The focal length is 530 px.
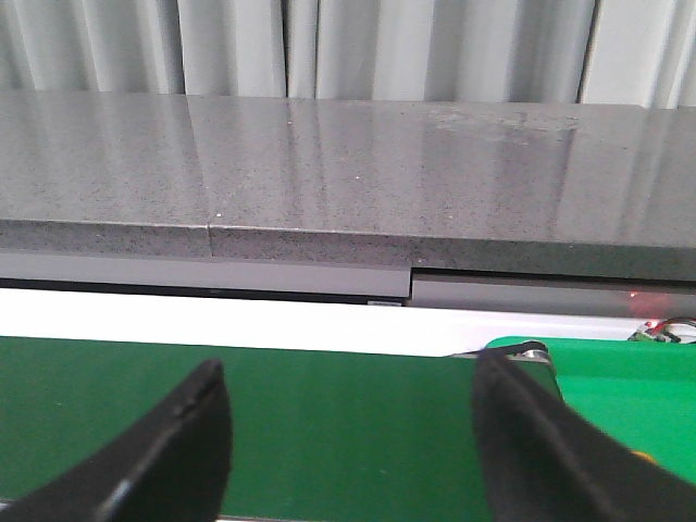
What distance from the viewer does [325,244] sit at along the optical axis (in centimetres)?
57.8

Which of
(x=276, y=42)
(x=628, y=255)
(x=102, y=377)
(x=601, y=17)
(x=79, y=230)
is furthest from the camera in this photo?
(x=276, y=42)

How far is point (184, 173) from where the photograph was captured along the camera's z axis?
2.409 ft

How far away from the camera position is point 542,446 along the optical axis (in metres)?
0.090

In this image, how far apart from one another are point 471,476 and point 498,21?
39.02 inches

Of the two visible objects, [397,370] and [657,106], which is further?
[657,106]

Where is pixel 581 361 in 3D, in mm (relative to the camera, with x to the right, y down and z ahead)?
(219, 105, 499)

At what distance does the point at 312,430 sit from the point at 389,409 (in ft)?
0.185

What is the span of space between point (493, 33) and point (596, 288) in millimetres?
707

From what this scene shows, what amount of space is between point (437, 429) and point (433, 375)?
0.169 ft

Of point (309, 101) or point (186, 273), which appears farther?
point (309, 101)

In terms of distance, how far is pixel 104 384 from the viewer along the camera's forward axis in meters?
0.402

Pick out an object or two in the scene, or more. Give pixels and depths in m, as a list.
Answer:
- green tray (631, 381): 0.498 m

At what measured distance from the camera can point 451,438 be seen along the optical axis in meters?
0.356

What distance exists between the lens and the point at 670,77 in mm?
1043

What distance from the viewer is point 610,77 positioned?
3.494ft

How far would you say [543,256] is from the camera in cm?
55.8

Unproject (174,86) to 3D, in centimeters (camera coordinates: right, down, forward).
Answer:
(-38.8, -37.0, 123.0)
